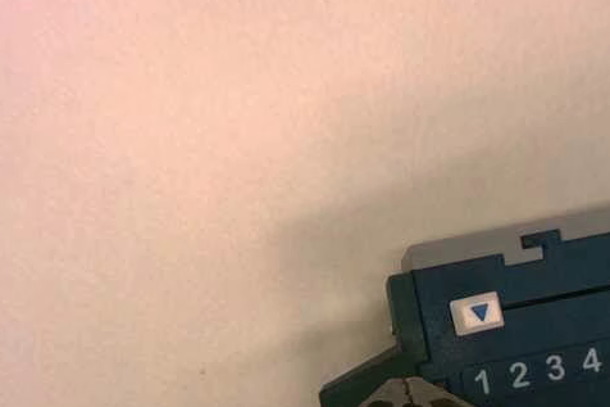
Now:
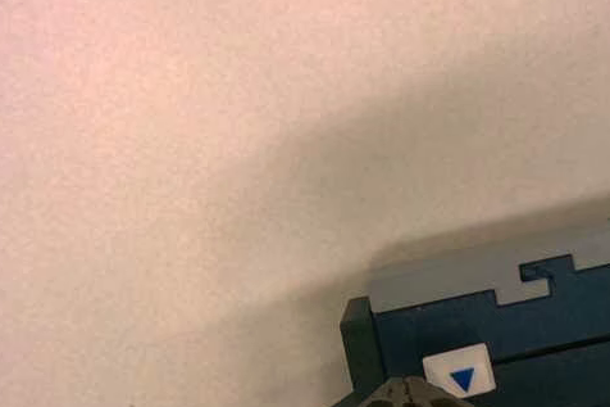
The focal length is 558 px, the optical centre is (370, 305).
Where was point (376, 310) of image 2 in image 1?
[414, 267]
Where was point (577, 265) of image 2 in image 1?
[563, 237]
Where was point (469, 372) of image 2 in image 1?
[485, 307]
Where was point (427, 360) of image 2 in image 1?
[453, 302]
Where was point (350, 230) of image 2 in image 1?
[387, 230]
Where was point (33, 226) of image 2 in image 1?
[135, 222]
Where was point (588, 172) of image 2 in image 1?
[578, 187]
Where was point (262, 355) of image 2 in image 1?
[313, 329]
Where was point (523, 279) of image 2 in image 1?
[524, 247]
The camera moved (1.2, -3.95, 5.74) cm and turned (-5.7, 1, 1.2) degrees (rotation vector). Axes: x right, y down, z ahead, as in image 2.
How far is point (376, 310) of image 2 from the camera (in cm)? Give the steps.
Match in image 1: (414, 267)
Lens distortion: small
Without the rotation = (414, 267) rotated by (5.7, -1, -1.2) degrees = (403, 210)
Shift in y = 210 - 310 = -100 px
Pixels from centre = 210 - 305 = -95 px
Depth = (focal length * move down - pixels from centre * move ahead) / shift = (558 * (-3.95) - (-95) * 5.74) / (-100) = (-2204.1 - (-545.3)) / (-100) = -1658.8 / (-100) = 16.6 cm
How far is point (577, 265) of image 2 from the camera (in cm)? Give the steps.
Match in image 1: (563, 237)
Lens distortion: small
Without the rotation = (563, 237) rotated by (5.7, -1, -1.2) degrees = (553, 176)
Shift in y = 176 - 265 = -89 px
Pixels from centre = 176 - 305 = -129 px
Depth = (focal length * move down - pixels from centre * move ahead) / shift = (558 * (-3.95) - (-129) * 5.74) / (-89) = (-2204.1 - (-740.46)) / (-89) = -1463.64 / (-89) = 16.4 cm
